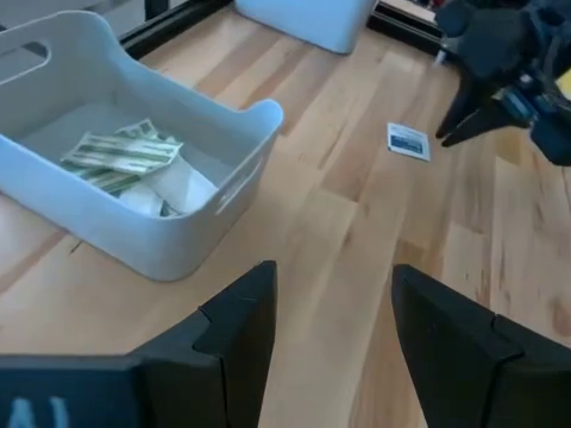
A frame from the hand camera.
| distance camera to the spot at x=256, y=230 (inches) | 12.3 |
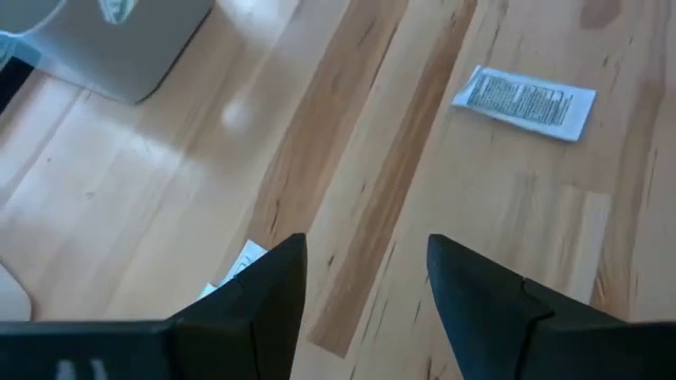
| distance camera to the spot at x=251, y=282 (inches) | 2.8 |
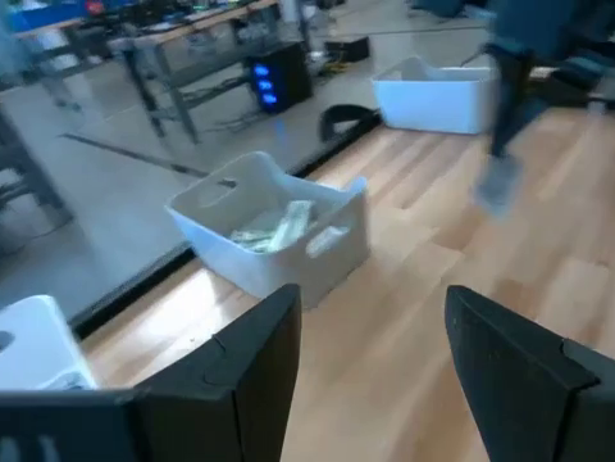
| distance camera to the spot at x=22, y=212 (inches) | 128.2 |
